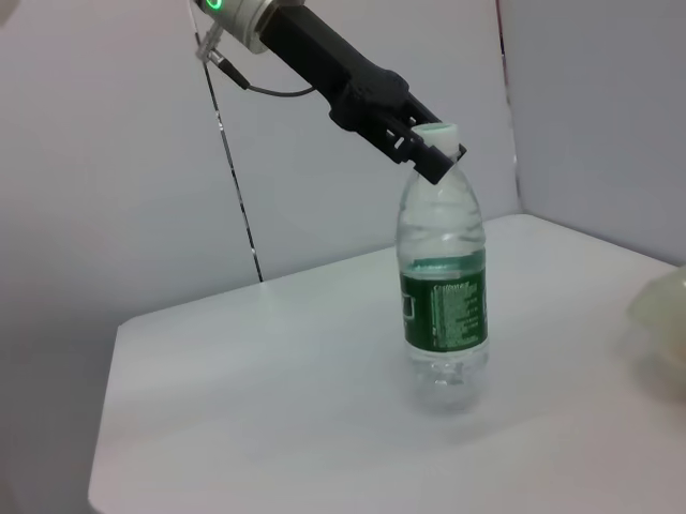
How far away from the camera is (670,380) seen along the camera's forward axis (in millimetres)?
495

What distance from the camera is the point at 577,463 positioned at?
42.6 cm

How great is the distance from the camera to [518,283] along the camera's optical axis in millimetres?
729

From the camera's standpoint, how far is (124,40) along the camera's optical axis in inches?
29.89

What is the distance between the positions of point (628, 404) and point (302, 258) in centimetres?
51.7

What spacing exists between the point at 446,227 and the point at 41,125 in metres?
0.544

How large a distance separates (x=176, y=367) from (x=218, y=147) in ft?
0.961

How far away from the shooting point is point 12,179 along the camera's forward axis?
0.766 m

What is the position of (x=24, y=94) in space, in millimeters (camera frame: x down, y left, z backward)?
(-187, 370, -745)

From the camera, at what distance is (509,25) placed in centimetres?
87.1

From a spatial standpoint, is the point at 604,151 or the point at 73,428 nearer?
the point at 604,151

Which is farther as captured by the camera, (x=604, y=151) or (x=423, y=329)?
(x=604, y=151)

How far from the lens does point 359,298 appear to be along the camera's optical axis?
2.530ft

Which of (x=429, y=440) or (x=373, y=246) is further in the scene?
(x=373, y=246)

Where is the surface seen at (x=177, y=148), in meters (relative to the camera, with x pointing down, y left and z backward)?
(-0.137, 0.215, -0.810)

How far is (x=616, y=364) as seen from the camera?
53.0cm

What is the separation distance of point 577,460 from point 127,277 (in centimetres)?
61.0

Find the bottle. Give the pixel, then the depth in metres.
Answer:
(443, 305), 0.455 metres
